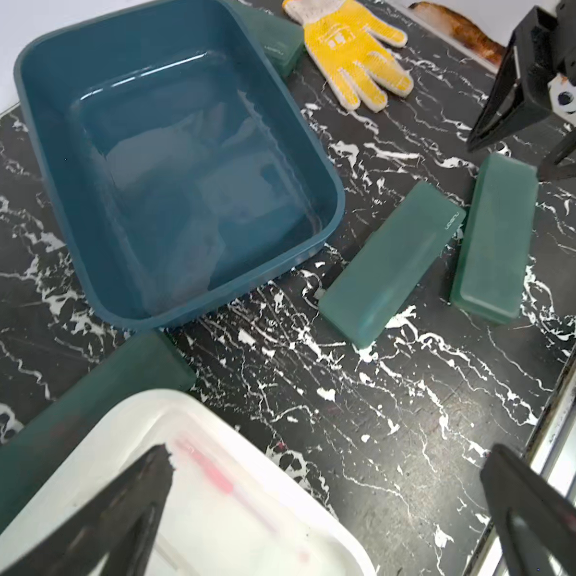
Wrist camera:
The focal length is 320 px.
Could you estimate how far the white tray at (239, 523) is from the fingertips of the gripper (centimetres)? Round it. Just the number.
24

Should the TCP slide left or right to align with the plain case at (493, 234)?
right

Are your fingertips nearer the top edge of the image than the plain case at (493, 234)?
no

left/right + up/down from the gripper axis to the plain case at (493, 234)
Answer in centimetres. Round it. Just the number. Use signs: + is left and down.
[-19, 4]

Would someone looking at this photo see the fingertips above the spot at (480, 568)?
yes

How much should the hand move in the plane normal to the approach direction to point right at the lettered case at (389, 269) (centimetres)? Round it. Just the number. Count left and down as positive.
[-6, 6]

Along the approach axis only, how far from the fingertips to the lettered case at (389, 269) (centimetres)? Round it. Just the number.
26

